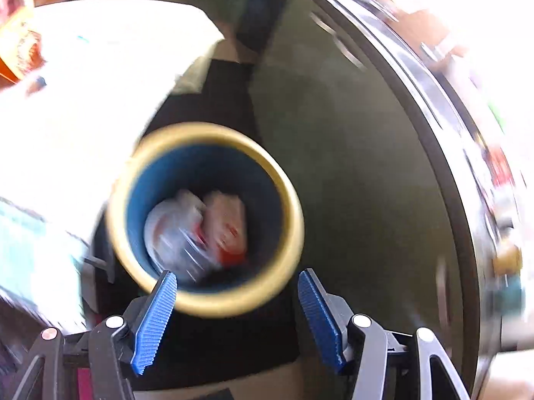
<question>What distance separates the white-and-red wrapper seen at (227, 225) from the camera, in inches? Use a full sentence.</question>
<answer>Along the camera's viewing axis, the white-and-red wrapper seen at (227, 225) is 14.7 in out.</answer>
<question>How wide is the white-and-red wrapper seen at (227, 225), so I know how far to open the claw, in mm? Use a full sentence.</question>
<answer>The white-and-red wrapper seen at (227, 225) has a width of 74 mm.</answer>
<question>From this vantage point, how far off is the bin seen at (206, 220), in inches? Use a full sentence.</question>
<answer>The bin seen at (206, 220) appears at a camera distance of 15.3 in.</answer>
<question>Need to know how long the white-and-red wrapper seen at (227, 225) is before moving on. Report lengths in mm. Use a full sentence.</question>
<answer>A ruler laid along the white-and-red wrapper seen at (227, 225) would read about 120 mm.</answer>
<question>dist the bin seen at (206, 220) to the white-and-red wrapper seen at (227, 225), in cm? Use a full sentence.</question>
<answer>As the crow flies, the bin seen at (206, 220) to the white-and-red wrapper seen at (227, 225) is 3.9 cm.</answer>
